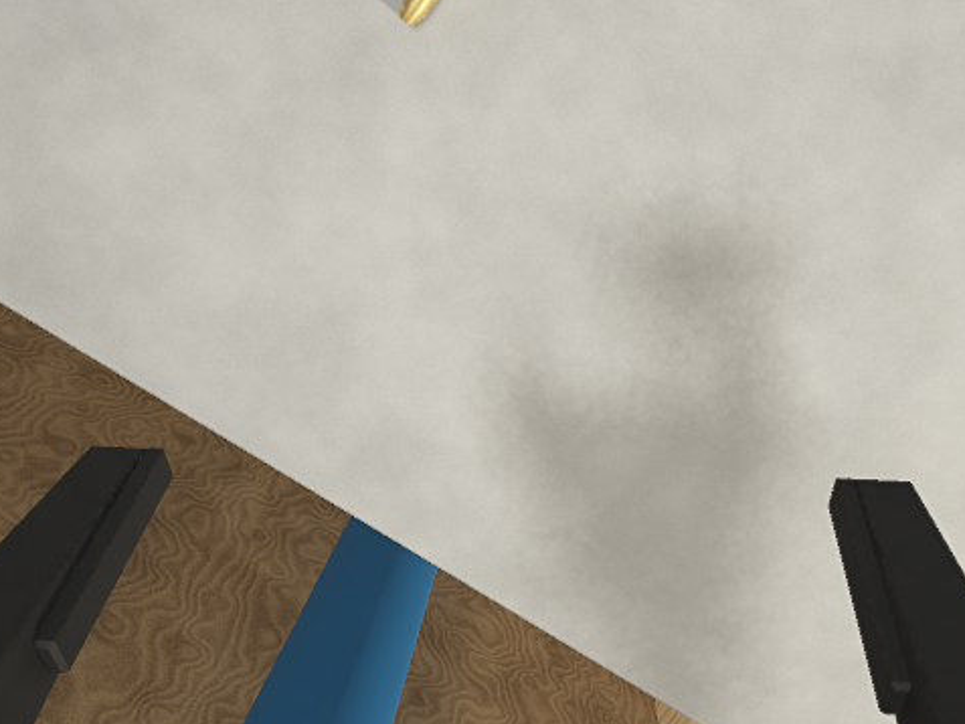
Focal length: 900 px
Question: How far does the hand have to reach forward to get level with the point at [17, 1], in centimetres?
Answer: about 27.3cm

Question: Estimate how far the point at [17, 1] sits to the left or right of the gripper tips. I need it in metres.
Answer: left by 0.222m

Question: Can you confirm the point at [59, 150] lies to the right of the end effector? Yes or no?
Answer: no

